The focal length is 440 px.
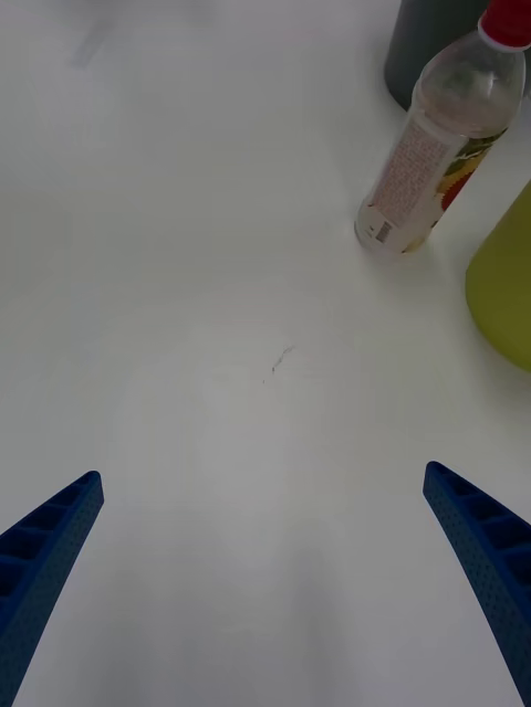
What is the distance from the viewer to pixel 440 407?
361mm

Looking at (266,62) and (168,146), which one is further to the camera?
(266,62)

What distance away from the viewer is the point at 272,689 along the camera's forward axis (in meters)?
0.277

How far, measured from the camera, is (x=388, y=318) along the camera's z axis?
0.385m

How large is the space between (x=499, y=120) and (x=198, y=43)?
14.21 inches

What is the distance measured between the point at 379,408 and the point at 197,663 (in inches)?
8.75

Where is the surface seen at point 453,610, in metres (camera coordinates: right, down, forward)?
(0.138, 0.183, 0.309)

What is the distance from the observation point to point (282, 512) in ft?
1.036

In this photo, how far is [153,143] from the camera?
41.9cm

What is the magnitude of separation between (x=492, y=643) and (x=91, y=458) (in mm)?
316

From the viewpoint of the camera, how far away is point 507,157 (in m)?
0.466

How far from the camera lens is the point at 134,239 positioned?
0.379 meters

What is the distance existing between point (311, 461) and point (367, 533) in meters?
0.066

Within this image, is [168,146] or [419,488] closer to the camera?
[419,488]

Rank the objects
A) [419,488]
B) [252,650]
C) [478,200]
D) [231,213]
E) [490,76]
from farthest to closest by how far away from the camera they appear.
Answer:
[478,200]
[231,213]
[419,488]
[252,650]
[490,76]

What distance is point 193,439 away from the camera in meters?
0.326

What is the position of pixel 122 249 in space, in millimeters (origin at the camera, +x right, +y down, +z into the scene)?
(-119, -93, 374)

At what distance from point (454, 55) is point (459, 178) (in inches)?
3.13

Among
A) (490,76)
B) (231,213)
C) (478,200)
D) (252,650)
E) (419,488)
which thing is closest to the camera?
(490,76)

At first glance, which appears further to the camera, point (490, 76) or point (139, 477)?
point (139, 477)

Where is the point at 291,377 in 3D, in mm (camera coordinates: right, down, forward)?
(25, 17, 353)

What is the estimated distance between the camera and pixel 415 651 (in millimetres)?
296

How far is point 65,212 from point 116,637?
1.101 ft
